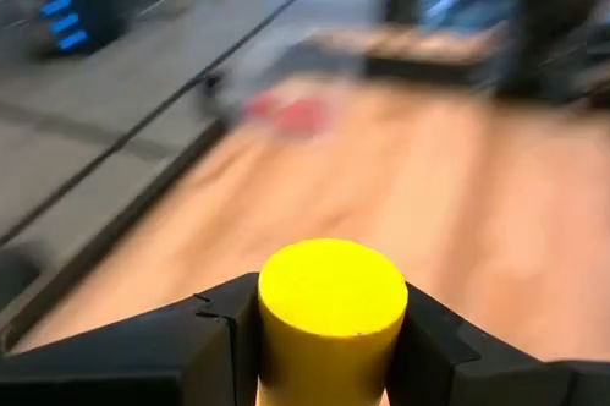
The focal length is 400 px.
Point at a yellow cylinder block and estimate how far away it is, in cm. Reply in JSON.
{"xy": [329, 321], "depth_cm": 7.7}
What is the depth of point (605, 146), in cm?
45.9
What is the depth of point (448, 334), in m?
0.070
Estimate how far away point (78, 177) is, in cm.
192.8
